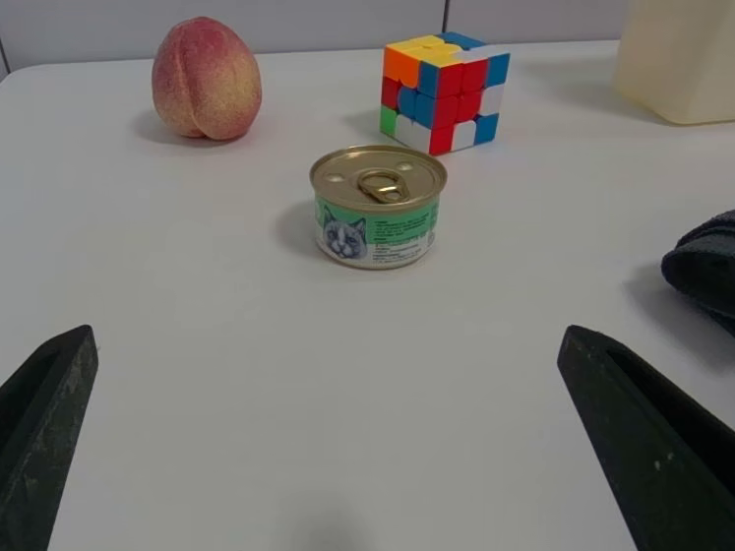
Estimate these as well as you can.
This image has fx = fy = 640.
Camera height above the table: 174 mm
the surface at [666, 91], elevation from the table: 18 mm
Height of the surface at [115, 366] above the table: 0 mm
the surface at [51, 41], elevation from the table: 17 mm
